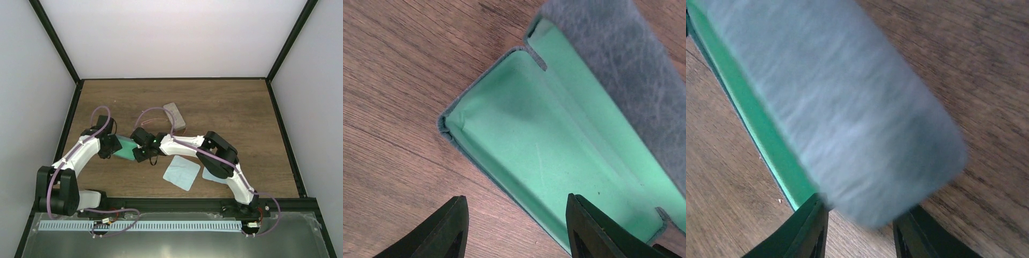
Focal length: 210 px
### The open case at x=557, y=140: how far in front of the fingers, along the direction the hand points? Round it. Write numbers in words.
Five centimetres.

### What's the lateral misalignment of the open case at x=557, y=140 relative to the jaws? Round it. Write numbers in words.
Three centimetres to the right.

